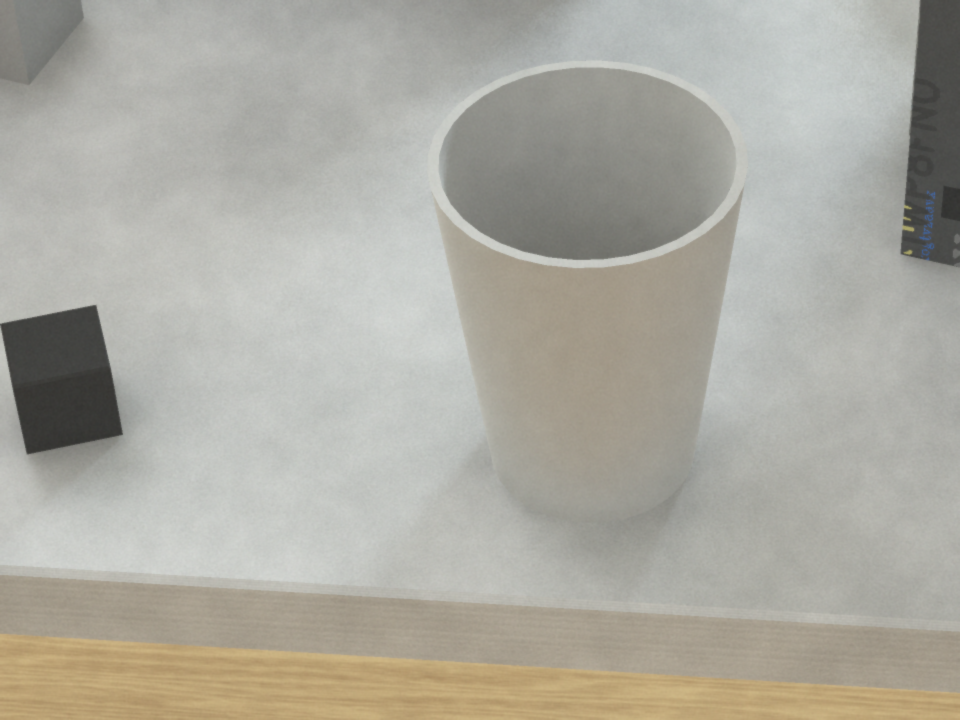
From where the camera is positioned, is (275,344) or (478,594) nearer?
(478,594)

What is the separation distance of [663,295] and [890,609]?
11.5 cm

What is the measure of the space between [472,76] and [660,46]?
6.5 centimetres

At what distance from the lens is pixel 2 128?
0.954m

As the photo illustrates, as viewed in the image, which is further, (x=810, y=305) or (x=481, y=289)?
(x=810, y=305)

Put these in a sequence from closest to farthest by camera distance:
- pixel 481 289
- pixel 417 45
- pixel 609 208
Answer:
pixel 481 289
pixel 609 208
pixel 417 45

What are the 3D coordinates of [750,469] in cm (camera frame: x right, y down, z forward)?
(7.8, 3.2, 82.8)

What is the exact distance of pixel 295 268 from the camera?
2.947ft

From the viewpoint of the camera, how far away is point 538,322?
0.752 m

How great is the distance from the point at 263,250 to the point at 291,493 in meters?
0.106

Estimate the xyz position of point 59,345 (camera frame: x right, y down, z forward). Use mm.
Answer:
(-122, -4, 836)

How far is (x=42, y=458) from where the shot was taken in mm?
843

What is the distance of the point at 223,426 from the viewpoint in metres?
0.850

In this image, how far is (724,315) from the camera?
2.871 ft

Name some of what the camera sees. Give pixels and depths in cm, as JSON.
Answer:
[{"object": "cup", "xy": [589, 330], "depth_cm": 75.0}]

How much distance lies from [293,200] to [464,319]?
157 mm

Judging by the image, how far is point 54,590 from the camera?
81.6 cm

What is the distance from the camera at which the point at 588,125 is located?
801 mm
